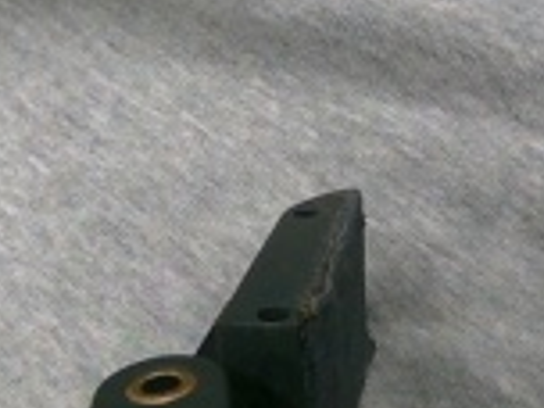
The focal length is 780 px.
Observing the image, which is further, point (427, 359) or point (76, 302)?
point (76, 302)

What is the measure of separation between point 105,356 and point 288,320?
0.069m

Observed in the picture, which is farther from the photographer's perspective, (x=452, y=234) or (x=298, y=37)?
(x=298, y=37)

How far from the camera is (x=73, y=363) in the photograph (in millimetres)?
137

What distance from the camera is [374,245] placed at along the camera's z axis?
136mm

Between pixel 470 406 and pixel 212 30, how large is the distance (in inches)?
3.75

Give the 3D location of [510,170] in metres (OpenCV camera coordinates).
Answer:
(0.042, -0.006, 0.135)

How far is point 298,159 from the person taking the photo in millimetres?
152

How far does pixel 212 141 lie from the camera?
0.525 feet

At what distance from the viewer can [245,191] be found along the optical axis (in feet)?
0.495

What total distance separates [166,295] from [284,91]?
4.7 centimetres

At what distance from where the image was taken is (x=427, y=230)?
13.5 centimetres

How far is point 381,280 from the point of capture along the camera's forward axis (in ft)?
0.431

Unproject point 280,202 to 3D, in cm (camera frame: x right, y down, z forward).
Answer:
(0.2, 0.0, 14.8)

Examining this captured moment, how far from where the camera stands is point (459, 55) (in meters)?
0.143

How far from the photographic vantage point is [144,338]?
13.7cm

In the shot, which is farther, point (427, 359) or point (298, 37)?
point (298, 37)

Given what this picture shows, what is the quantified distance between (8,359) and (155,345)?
0.101 ft

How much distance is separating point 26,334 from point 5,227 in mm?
26

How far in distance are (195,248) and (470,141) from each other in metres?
0.053

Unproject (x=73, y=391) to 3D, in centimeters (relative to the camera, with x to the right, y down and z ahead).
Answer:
(-3.1, 3.0, 13.5)
